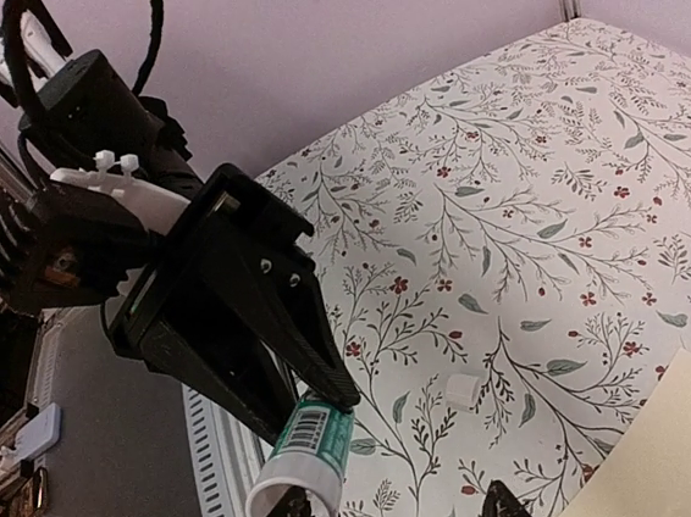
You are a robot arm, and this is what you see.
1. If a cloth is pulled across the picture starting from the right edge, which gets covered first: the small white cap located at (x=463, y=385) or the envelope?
The envelope.
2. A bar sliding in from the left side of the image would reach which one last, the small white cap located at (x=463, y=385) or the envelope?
The envelope.
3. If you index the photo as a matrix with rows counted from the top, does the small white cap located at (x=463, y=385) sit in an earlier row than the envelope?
Yes.
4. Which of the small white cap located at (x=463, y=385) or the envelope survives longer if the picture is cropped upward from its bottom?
The small white cap.
